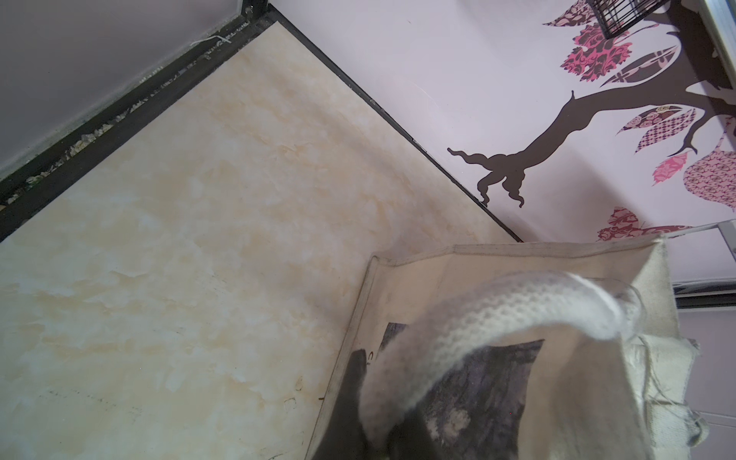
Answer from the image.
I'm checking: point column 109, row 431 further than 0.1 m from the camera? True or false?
True.
